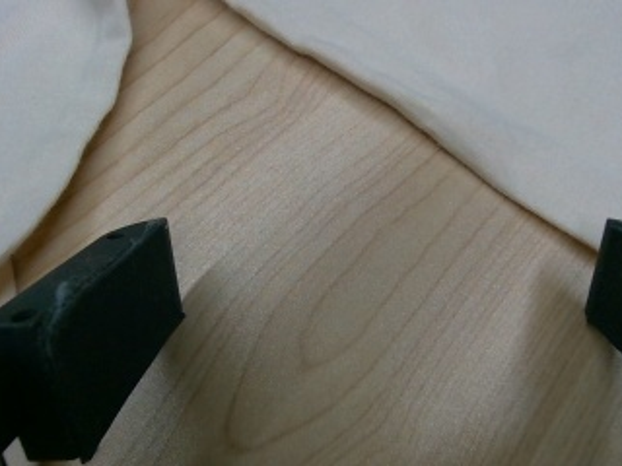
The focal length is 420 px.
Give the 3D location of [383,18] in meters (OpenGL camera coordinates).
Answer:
(0.023, 0.068, -0.131)

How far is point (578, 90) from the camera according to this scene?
0.115 meters

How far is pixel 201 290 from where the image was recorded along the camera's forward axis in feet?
0.332

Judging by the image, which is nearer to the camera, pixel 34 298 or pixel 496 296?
pixel 34 298

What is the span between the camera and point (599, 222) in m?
0.098

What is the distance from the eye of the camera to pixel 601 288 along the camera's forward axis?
0.077m

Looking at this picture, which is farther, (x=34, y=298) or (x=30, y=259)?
(x=30, y=259)

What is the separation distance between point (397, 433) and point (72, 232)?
0.300ft

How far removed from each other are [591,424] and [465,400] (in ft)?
0.085

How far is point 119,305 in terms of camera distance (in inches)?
2.74

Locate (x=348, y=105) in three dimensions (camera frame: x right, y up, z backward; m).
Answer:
(0.011, 0.036, -0.119)

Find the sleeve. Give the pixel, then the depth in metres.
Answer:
(4, 117), 0.126 metres

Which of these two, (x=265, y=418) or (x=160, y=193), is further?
(x=160, y=193)

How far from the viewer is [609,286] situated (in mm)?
75

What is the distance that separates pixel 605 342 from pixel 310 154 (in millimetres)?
84

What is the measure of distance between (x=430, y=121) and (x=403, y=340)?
0.060 meters

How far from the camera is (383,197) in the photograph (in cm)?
10.7

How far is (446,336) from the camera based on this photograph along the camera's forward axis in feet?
0.301
